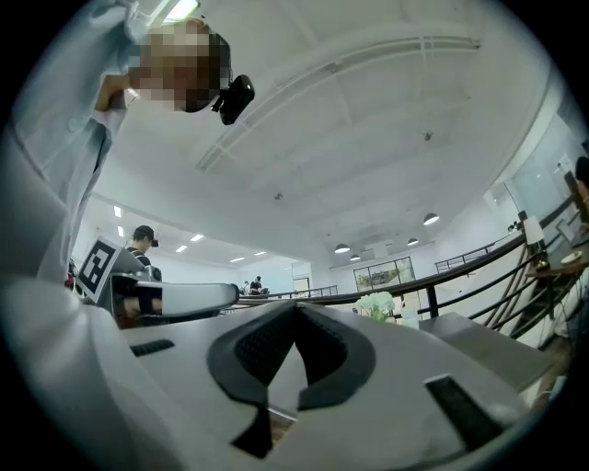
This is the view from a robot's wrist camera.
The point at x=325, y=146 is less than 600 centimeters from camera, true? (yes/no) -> yes
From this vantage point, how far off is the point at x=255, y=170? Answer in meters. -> Looks like 3.033 meters.
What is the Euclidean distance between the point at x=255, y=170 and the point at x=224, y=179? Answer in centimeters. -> Around 78.1 centimeters.
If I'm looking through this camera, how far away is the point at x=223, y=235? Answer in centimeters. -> Around 294.8 centimeters.
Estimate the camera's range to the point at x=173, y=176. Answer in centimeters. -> Its depth is about 204.1 centimeters.
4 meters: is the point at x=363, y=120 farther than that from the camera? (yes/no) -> no
